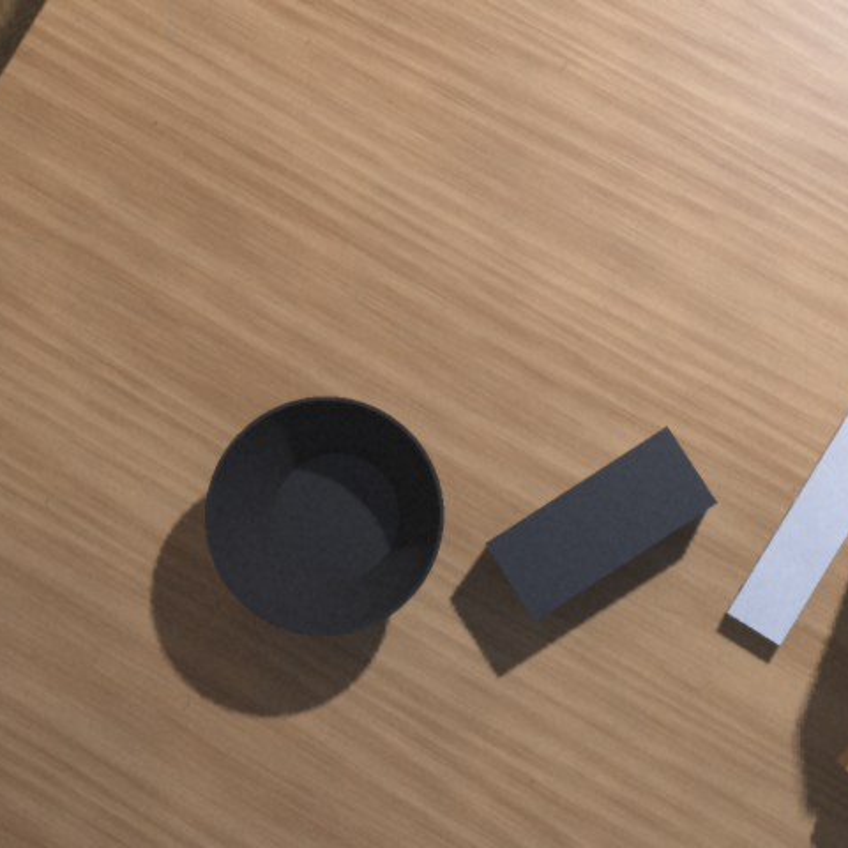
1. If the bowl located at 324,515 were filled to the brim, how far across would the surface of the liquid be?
approximately 4.4 in
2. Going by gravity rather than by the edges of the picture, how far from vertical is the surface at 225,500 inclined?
approximately 28°
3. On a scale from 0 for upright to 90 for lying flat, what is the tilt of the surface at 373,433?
approximately 31°
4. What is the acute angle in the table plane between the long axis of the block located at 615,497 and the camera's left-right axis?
approximately 32°
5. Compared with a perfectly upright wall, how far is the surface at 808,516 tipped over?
approximately 90°
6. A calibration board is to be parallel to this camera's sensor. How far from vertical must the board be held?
approximately 84°
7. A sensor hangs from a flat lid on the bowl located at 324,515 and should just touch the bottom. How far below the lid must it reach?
approximately 1.6 in
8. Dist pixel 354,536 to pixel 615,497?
approximately 5.4 in
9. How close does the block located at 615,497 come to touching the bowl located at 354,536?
approximately 0.9 in
